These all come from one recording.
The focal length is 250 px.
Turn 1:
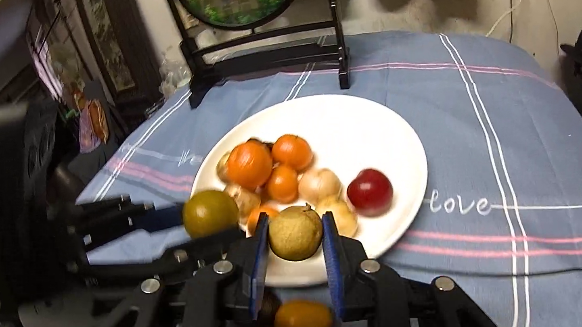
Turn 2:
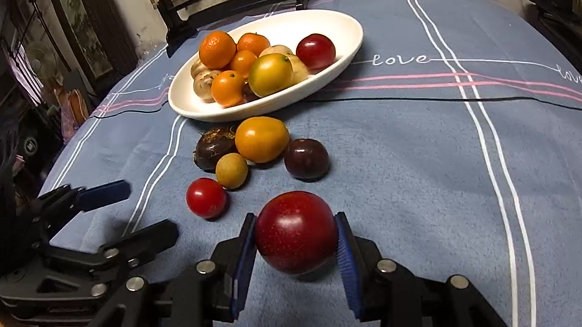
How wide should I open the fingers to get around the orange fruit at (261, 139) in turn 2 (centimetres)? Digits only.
4.3

